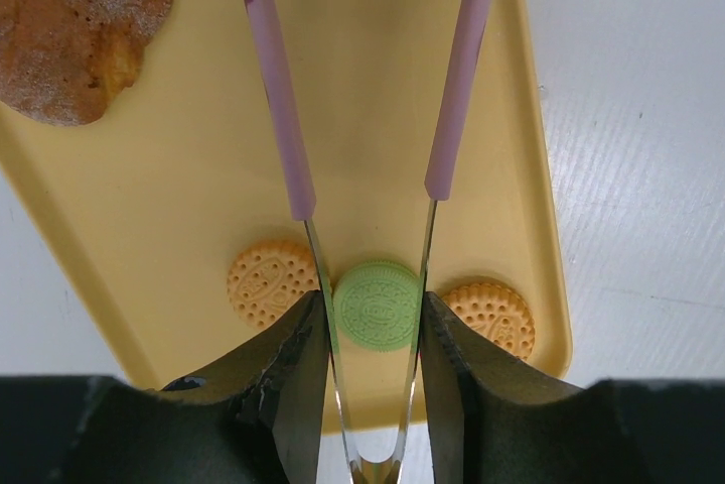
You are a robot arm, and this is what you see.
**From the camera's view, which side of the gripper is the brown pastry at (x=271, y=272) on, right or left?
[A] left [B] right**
[A] left

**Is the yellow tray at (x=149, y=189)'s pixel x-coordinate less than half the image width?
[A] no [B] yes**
[B] yes

